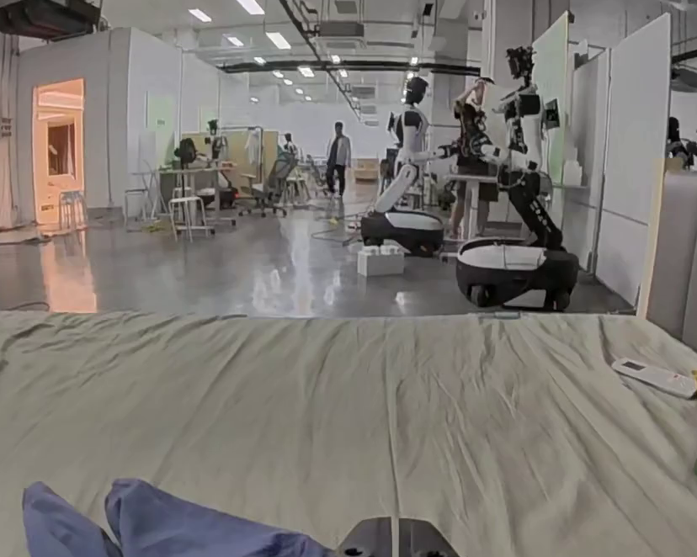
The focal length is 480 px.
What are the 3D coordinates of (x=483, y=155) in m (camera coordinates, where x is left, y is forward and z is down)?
(-0.722, 2.483, -0.681)

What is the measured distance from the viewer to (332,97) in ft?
23.13

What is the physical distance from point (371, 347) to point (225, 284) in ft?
9.04

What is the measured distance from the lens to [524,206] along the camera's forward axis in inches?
103.06

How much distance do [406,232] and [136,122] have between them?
4.94 metres

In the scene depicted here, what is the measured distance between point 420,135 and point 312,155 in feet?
11.33

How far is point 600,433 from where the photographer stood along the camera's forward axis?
0.52 m

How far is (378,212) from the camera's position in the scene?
409.8 centimetres

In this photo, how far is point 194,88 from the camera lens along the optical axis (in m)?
7.13

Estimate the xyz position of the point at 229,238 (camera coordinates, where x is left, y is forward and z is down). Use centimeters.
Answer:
(130.8, 515.9, -44.7)

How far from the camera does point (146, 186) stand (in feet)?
21.95

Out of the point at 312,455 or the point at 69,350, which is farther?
the point at 69,350

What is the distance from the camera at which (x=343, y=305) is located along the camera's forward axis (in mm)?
2850

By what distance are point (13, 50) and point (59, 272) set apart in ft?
16.42

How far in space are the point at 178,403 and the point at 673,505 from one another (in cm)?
62.4

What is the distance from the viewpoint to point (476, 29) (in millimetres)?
6487

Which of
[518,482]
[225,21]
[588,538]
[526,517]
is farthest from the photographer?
[225,21]

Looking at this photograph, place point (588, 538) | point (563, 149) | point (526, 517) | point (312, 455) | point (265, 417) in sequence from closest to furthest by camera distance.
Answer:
point (588, 538)
point (526, 517)
point (312, 455)
point (265, 417)
point (563, 149)

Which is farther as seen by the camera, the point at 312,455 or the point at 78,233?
the point at 78,233

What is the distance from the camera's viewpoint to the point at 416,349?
814 millimetres

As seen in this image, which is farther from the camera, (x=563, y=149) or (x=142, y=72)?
(x=142, y=72)

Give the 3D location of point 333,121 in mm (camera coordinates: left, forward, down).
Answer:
(249, 6976, -2359)

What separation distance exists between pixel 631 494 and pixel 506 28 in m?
6.15
